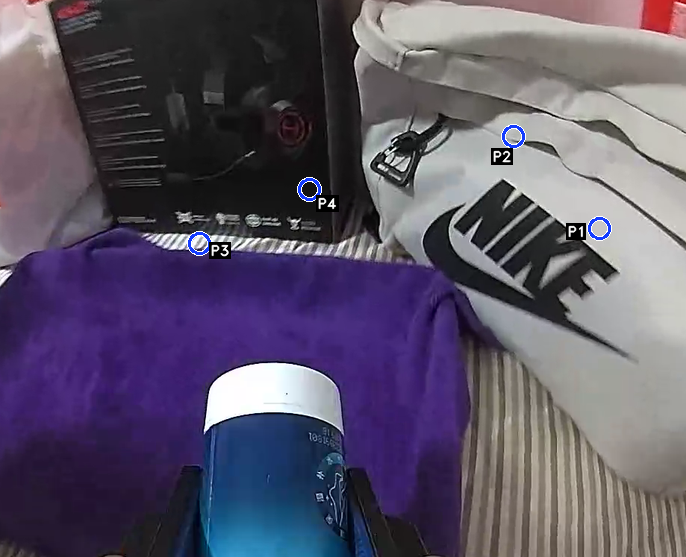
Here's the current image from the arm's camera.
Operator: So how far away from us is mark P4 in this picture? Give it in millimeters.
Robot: 340
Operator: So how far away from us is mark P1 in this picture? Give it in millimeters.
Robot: 190
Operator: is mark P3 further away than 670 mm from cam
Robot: no
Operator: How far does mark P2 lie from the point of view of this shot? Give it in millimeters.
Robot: 241
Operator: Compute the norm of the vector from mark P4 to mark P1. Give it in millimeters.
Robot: 211
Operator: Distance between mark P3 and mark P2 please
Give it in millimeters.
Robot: 258
